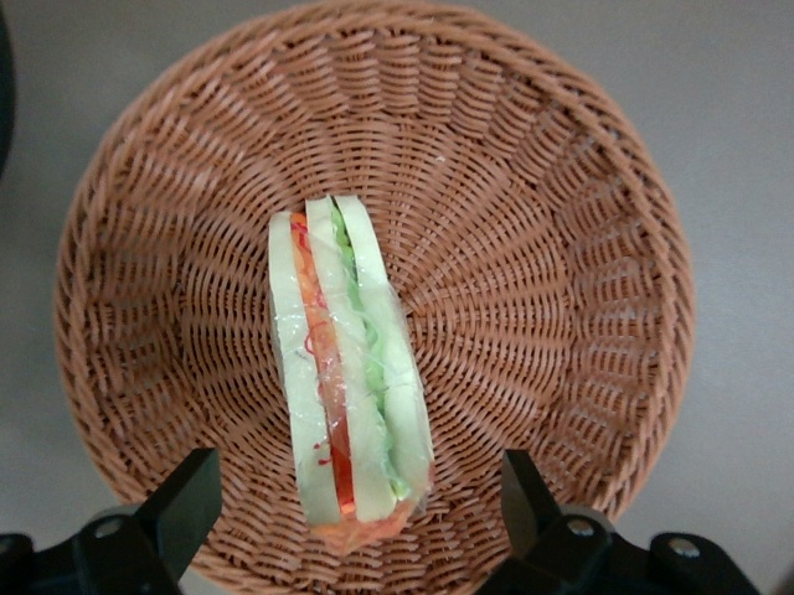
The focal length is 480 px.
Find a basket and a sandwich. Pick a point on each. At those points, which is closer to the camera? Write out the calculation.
Basket: at (558, 248), depth ≈ 25.8 cm
Sandwich: at (350, 372), depth ≈ 17.8 cm
Compare the depths: 17.8 < 25.8
Answer: sandwich
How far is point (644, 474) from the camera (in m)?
0.225
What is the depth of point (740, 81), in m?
0.260
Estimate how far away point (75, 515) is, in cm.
29.0
